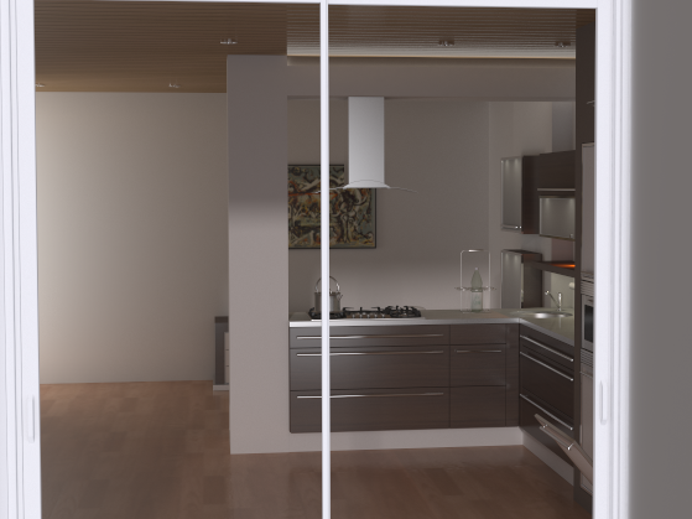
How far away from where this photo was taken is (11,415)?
392cm

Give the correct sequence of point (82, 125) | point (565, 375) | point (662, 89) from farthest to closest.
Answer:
point (82, 125) > point (565, 375) > point (662, 89)

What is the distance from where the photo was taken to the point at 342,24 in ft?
19.6

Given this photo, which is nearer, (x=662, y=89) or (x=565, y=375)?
(x=662, y=89)

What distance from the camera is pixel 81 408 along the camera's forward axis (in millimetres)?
9066

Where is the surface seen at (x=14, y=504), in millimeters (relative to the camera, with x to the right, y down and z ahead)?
(-1188, 877, 3939)

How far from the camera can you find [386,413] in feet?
24.7

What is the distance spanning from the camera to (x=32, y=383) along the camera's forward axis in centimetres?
394

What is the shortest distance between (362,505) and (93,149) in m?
5.15

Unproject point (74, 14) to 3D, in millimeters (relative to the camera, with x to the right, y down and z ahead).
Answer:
(-1392, -1258, 5592)

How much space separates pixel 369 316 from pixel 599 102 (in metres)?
3.60

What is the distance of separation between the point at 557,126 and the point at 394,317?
6.38 ft

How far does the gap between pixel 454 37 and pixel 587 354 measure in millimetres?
2024

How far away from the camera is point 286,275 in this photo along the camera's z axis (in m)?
7.47

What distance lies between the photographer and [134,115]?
1015 cm

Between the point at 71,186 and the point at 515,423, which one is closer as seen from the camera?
the point at 515,423

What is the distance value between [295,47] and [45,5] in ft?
6.60

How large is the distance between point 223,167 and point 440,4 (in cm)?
639

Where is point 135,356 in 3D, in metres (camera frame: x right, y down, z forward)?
(-1.97, 0.90, 10.29)

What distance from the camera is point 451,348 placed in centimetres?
756

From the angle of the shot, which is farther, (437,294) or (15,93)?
(437,294)

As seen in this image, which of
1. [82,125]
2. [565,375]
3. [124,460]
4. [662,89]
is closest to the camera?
[662,89]

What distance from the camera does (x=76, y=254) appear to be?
33.3 ft
